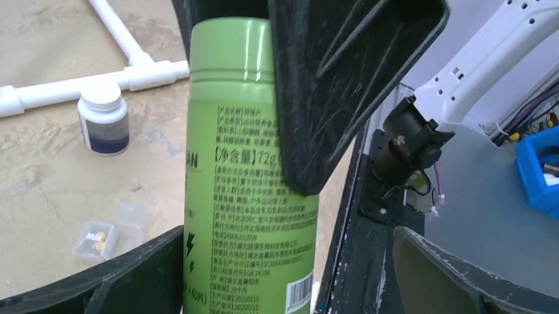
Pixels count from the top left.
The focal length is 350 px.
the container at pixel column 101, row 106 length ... 3.6 inches.
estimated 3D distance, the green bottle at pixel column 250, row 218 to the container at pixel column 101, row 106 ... 13.8 inches.
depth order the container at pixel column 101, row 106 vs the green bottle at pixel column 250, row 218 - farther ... The container.
